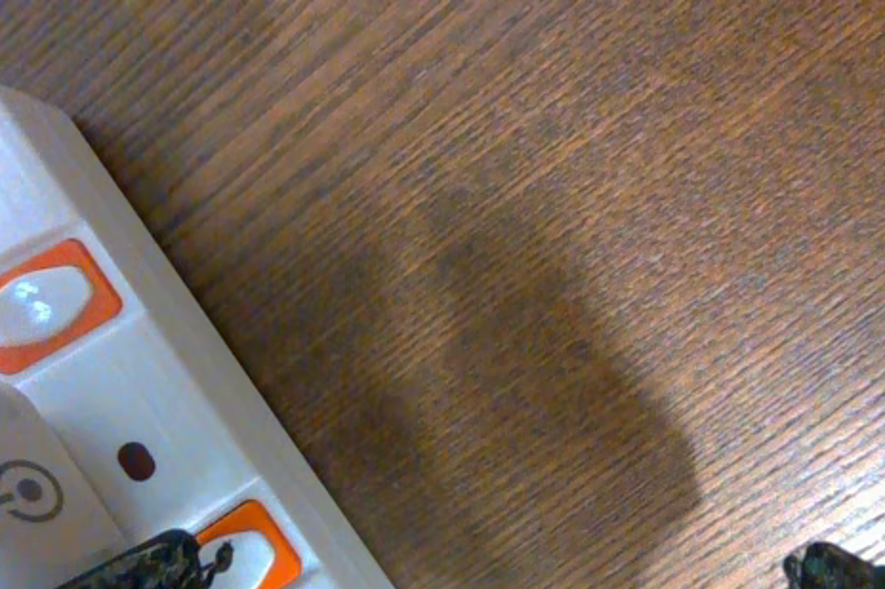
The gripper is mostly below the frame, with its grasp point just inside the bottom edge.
Question: The wall controller, relative to the gripper: left side or right side? Answer in JSON.
Answer: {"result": "left"}

Question: What vertical offset, in the gripper frame, lies between the wall controller and the gripper's approach axis (centimeters)? Answer in JSON. Use signs: + is up.
Answer: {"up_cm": 2.4}

Question: Along the approach axis, how far is the wall controller ahead of the jaws (centimeters)? Answer in JSON.
Answer: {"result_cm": 1.8}

